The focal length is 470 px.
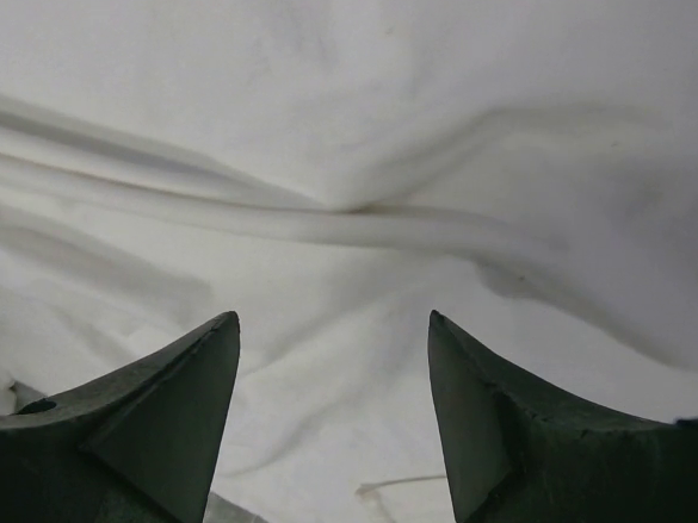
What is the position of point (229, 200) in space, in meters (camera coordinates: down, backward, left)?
(-0.024, -0.189, 0.048)

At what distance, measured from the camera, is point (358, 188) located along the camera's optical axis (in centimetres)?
16.9

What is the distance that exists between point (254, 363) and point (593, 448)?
19.8 centimetres

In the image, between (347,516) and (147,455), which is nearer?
(147,455)

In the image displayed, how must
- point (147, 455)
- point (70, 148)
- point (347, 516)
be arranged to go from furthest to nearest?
point (347, 516) > point (70, 148) > point (147, 455)

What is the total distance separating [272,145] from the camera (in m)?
0.175

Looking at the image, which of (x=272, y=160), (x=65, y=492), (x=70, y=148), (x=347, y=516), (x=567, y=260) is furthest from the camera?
(x=347, y=516)

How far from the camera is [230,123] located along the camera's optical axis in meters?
0.177

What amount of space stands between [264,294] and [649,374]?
0.491ft

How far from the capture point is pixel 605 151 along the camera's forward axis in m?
0.135

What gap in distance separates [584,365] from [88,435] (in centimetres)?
15.8

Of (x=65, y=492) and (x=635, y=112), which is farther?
(x=635, y=112)

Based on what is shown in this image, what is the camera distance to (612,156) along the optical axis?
135mm

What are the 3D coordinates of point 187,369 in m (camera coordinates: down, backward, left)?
(0.024, -0.101, 0.035)

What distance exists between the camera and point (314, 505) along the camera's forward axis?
0.264m

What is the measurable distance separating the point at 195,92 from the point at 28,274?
0.136 m

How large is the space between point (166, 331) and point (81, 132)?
10.1 cm

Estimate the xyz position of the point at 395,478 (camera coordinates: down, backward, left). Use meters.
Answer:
(0.106, -0.228, -0.023)

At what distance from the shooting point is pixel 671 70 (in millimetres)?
122

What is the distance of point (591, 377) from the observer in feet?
0.546

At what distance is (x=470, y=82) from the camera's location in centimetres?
14.1

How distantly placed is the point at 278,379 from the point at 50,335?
0.160m

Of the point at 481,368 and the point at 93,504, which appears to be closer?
the point at 93,504
